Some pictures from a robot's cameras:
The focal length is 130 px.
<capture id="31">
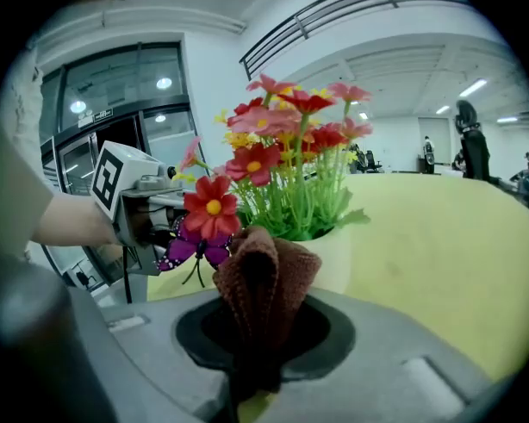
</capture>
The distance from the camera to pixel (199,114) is 1.89 metres.
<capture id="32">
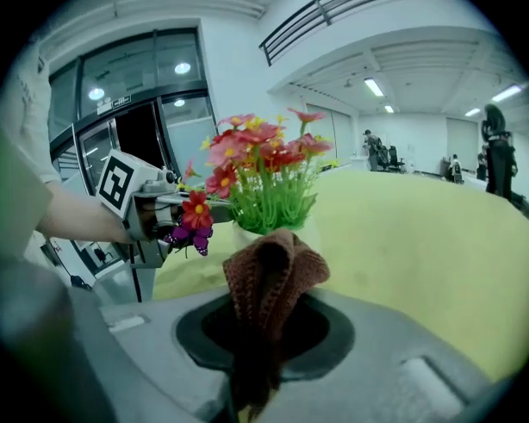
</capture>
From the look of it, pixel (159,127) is 1.67 metres from the camera.
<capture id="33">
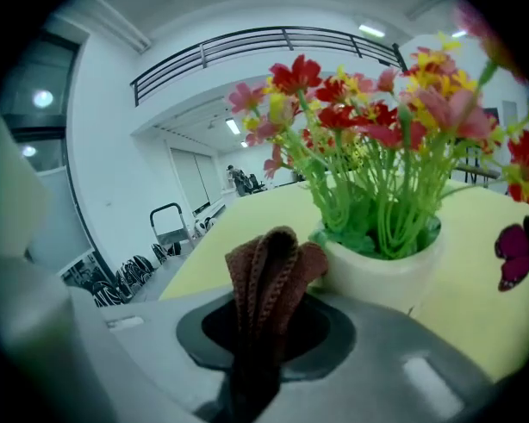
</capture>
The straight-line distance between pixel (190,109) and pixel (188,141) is 1.75 metres.
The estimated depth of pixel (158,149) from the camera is 2.36 metres.
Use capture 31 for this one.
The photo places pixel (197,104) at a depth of 1.82 metres.
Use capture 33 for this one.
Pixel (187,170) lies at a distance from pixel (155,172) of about 1.55 metres.
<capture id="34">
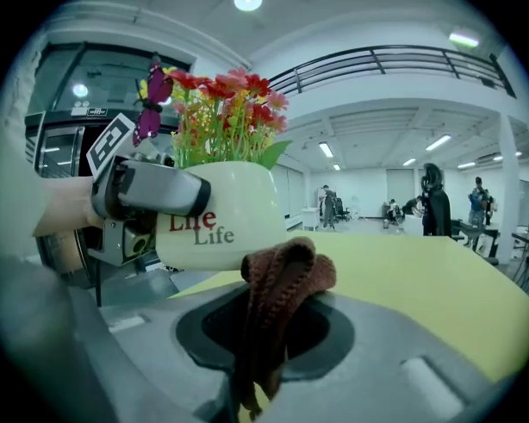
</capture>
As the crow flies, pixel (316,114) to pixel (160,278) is 3.62 metres.
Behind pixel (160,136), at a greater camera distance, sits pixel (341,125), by 0.48 metres.
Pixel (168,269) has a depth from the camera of 1.73 metres.
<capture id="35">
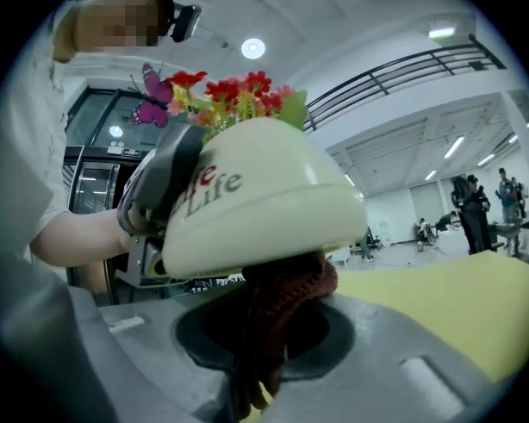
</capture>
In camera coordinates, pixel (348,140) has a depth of 1.80 metres.
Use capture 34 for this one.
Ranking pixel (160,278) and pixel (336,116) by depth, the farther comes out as pixel (336,116).
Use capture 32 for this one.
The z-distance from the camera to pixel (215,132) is 2.28 metres.
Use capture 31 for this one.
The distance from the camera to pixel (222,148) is 2.27 metres.
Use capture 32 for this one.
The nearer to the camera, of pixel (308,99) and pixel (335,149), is pixel (308,99).
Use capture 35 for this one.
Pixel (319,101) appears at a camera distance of 2.15 metres.
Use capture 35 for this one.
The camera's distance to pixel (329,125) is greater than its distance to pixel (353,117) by 0.32 metres.
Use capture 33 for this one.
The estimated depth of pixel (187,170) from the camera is 3.72 metres.
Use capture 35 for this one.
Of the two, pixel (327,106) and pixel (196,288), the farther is pixel (327,106).
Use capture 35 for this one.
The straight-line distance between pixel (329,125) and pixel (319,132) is 0.19 metres.
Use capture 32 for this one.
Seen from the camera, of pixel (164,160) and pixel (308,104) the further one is pixel (308,104).
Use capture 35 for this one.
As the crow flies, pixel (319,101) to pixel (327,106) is 0.27 metres.
